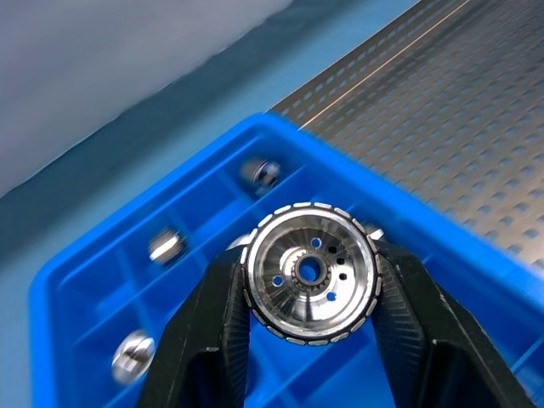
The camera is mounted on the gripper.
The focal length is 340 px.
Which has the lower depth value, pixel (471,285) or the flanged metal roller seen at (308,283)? The flanged metal roller seen at (308,283).
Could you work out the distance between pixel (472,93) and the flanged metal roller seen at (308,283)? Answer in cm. 37.2 centimetres.
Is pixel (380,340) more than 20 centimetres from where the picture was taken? No.
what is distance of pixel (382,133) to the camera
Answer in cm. 36.3 centimetres.
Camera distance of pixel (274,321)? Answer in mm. 86 millimetres.
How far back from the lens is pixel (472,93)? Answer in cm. 36.2 centimetres.
